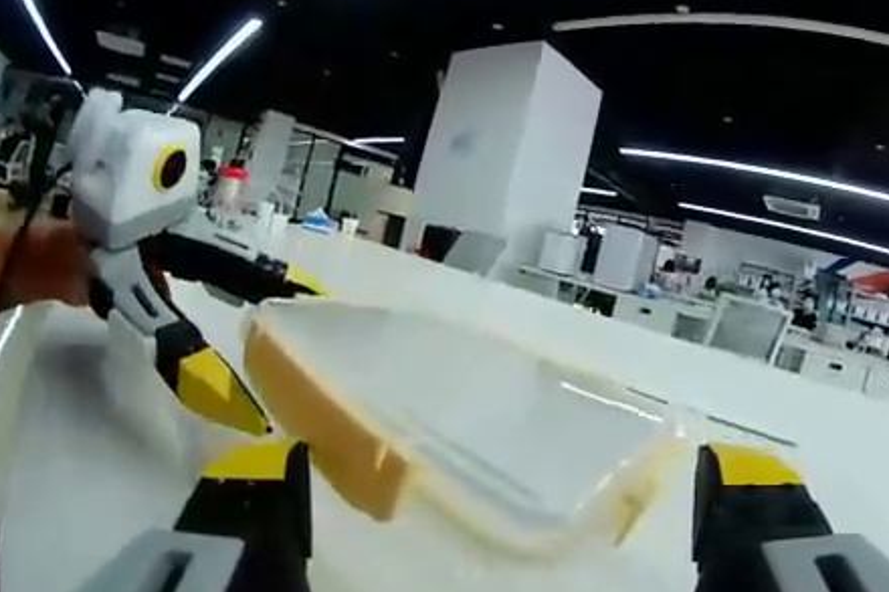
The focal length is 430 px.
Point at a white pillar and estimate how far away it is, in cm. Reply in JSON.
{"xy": [510, 138], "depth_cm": 326.1}
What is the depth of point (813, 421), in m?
0.47
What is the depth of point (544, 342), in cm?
68.8
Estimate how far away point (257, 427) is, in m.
0.16
